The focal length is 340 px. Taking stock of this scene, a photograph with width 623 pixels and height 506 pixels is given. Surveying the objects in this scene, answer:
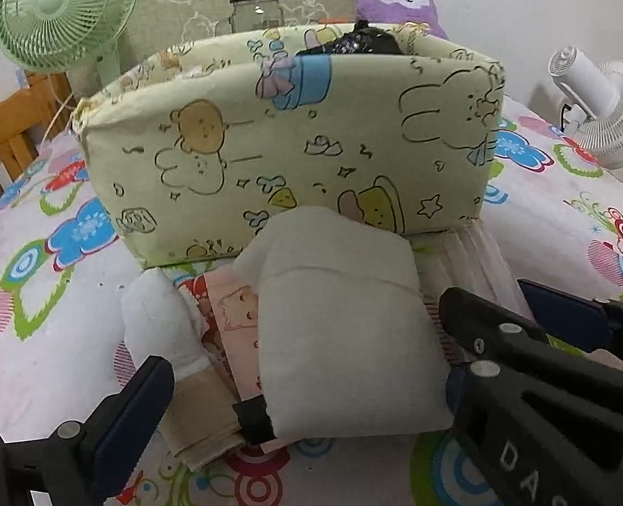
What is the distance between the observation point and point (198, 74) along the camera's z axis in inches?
4.29

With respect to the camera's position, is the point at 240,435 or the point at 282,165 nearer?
the point at 240,435

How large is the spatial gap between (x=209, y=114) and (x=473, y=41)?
2.261ft

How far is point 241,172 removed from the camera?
0.140m

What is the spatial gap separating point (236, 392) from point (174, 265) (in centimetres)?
8.9

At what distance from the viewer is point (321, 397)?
0.297ft

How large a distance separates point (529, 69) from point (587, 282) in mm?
722

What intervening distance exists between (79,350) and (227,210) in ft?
0.355

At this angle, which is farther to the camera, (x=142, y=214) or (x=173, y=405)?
(x=142, y=214)

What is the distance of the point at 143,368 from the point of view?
9.5 centimetres

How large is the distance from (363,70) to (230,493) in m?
0.162

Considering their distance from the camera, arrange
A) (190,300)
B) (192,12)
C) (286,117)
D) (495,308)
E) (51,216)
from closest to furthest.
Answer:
(495,308), (286,117), (190,300), (51,216), (192,12)

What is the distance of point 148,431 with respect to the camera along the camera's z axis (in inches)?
3.28

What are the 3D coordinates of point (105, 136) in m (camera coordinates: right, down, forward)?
(-0.083, -0.048, 0.112)

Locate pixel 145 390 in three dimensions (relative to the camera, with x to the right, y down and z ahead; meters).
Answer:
(-0.050, 0.041, 0.087)

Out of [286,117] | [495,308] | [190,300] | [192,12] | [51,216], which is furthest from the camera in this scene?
[192,12]

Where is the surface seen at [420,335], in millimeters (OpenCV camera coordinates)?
(39, 29, 113)

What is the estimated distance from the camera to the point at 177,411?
108 millimetres

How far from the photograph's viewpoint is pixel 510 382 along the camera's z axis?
5.6 centimetres

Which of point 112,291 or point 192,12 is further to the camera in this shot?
point 192,12

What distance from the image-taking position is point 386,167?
0.144m

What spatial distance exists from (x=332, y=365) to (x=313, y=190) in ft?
0.269

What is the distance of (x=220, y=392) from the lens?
0.115 metres
